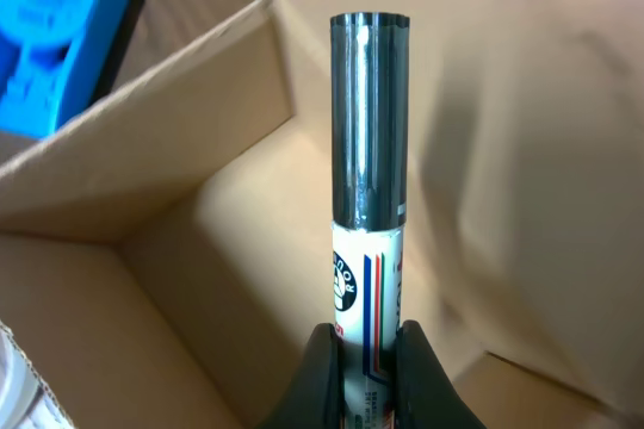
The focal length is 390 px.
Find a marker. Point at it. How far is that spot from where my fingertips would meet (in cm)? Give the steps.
Where the fingertips would meet: at (362, 354), depth ~ 9.5 cm
Marker: at (369, 35), depth ~ 6.7 cm
Ahead = object depth - fingertip depth = 6.7 - 9.5 = -2.8 cm
Right of the fingertips ~ 0.1 cm
Down from the fingertips ~ -6.6 cm
Straight-line distance = sqrt(ahead**2 + right**2 + down**2) = sqrt((-2.8)**2 + 0.1**2 + (-6.6)**2) = 7.2 cm
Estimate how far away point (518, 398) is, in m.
0.174
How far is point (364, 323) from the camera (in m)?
0.079
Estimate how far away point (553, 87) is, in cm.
16.6
